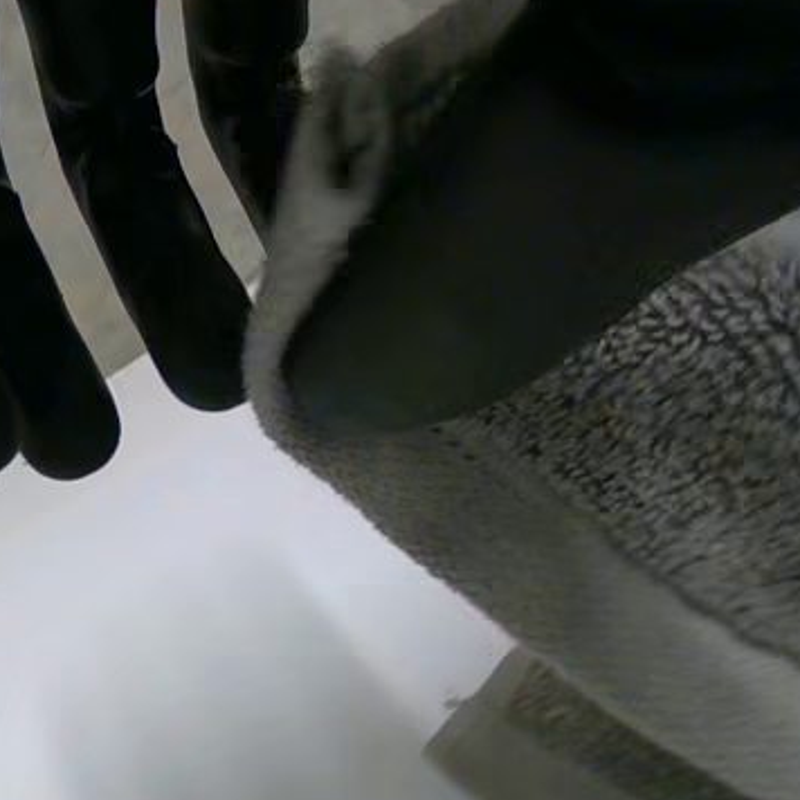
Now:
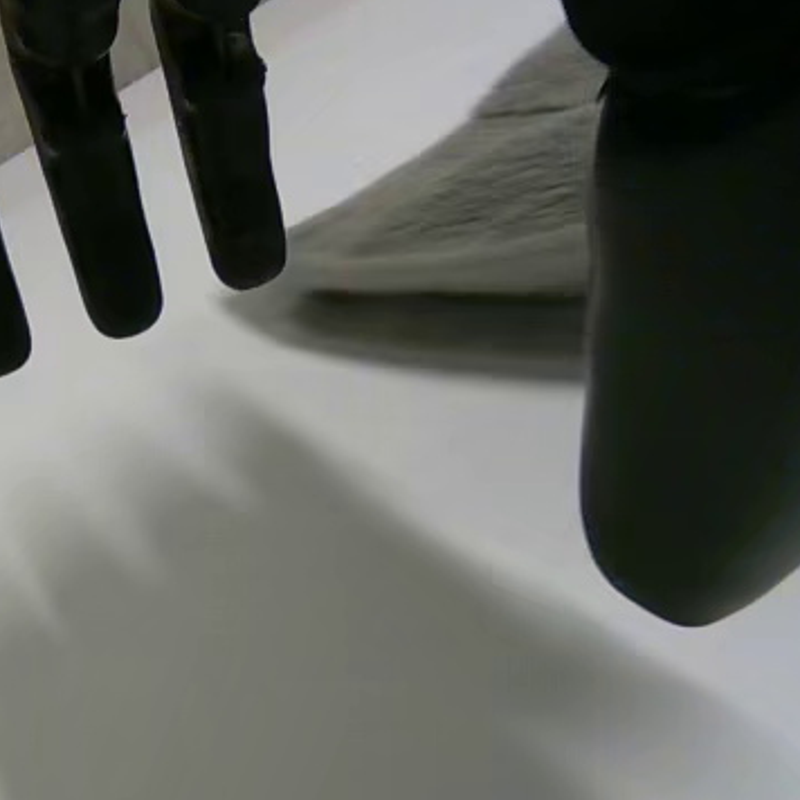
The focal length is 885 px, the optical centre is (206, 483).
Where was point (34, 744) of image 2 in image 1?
out of view
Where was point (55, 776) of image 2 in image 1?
out of view
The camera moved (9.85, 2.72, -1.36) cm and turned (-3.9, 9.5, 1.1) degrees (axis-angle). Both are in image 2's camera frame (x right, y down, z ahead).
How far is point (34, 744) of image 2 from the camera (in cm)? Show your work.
In image 1: out of view, so can't triangulate
Depth ≈ 15.7 cm
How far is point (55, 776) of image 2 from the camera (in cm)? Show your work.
In image 1: out of view, so can't triangulate
Depth ≈ 14.9 cm
